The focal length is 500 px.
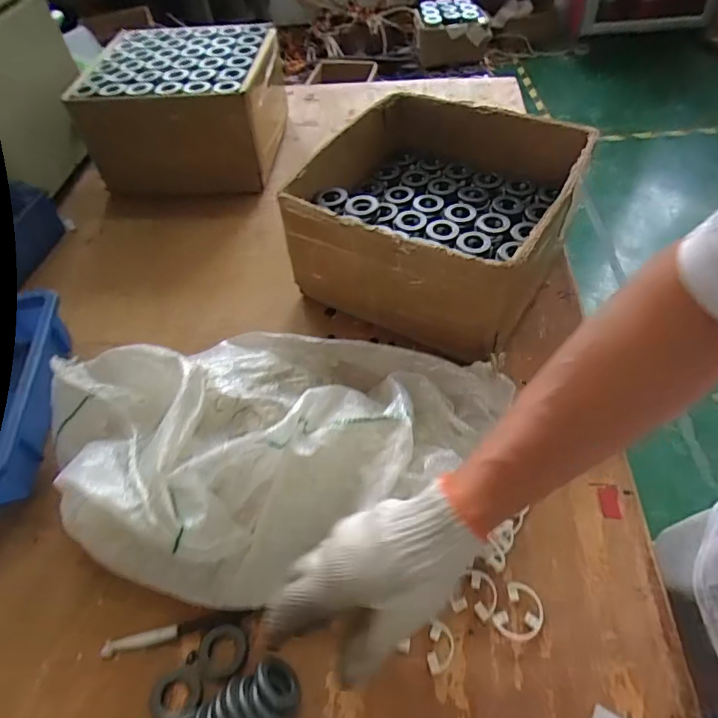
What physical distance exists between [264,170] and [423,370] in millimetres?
607

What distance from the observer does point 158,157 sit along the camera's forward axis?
3.078 ft

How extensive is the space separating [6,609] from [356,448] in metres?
0.39

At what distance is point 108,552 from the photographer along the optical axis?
1.589ft

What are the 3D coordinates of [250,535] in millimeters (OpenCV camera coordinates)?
(-101, 165, 470)

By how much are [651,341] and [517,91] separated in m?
1.02

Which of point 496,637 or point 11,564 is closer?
point 496,637

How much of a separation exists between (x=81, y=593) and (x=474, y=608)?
0.39 metres

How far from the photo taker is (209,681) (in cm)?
44.8

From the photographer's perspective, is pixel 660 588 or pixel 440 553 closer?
pixel 440 553

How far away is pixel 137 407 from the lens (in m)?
0.58

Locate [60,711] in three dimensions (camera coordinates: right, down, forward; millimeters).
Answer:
(-265, 314, 447)

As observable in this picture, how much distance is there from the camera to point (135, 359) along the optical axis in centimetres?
60.4

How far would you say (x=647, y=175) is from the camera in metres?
2.29

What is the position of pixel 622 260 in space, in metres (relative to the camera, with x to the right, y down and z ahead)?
(0.989, -0.370, 1.886)

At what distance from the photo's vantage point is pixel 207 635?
1.532ft

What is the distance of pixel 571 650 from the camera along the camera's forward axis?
44.4cm

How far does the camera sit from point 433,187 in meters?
0.75

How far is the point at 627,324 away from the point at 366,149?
1.893 feet

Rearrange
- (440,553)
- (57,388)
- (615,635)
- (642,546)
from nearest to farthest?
(440,553)
(615,635)
(642,546)
(57,388)

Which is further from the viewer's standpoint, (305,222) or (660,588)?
(305,222)

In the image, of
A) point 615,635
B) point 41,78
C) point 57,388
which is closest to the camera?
point 615,635

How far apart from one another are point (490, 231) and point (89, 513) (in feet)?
1.89
